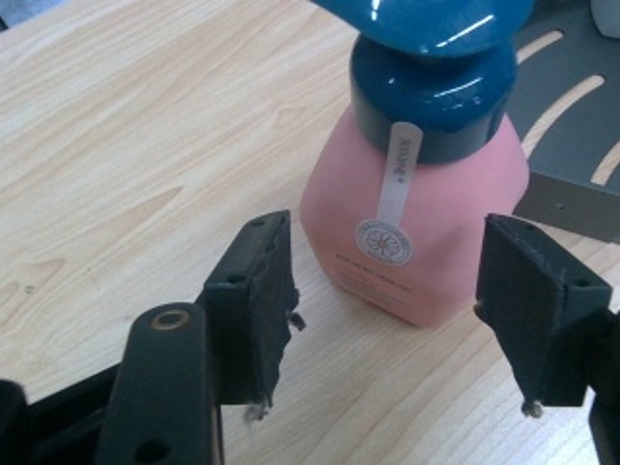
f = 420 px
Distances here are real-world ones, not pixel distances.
Determine the distance from the spot at pixel <485, 150> to the spot at pixel <332, 99>. No need to be exact.
Answer: I get 6 inches.
Determine the distance from the spot at pixel <467, 80> to the spot at pixel <332, 171>. No need to be exact.
Answer: I get 2 inches.
Determine the distance from the spot at pixel <448, 332> to the spot at pixel <24, 103>. No need to be exact.
Answer: I get 12 inches.
How much farther into the scene does the spot at pixel <332, 99> lie than the spot at pixel <467, 80>? No need to be exact.
Answer: The gap is 7 inches.
Please compare the spot at pixel <14, 55> and the spot at pixel <485, 150> and say which is nearer to the camera.
Answer: The spot at pixel <485, 150>, it seems.
Can you tell how far the spot at pixel <24, 103> is from the camera? No need to be exact.
Answer: Somewhere near 11 inches.
